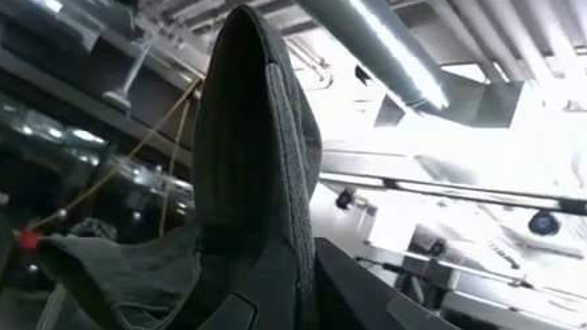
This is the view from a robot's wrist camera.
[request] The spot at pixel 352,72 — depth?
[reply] About 373 centimetres from the camera.
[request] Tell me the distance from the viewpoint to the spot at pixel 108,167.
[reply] It's roughly 478 centimetres from the lens.
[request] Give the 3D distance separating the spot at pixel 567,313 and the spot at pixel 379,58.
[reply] That's roughly 367 centimetres.
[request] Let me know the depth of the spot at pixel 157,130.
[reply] Approximately 504 centimetres.
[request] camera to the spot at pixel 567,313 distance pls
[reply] It's 440 centimetres away.
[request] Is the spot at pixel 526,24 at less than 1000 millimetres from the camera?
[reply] no
